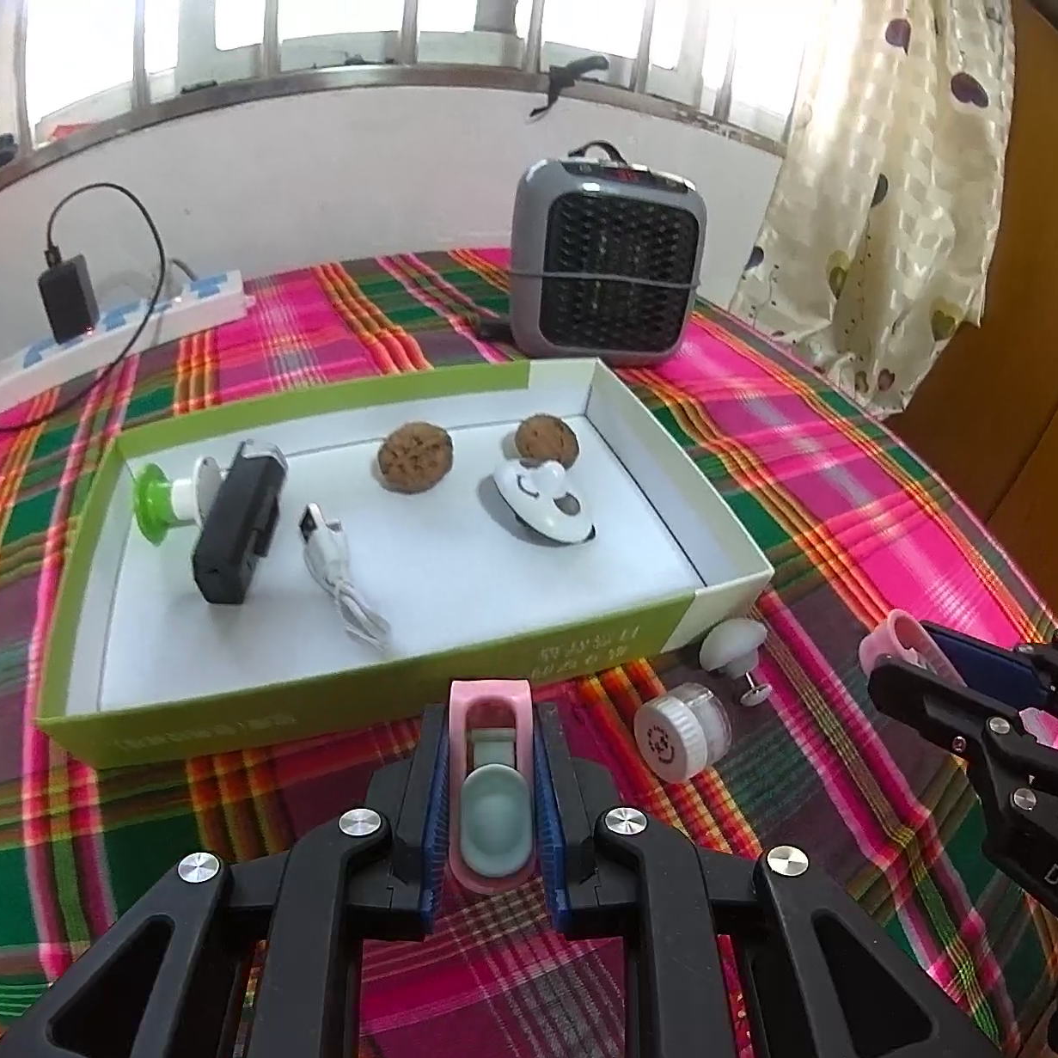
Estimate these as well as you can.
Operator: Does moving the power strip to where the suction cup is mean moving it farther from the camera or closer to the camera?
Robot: closer
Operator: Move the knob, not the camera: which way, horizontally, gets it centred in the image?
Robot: left
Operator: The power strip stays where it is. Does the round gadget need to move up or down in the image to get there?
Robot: up
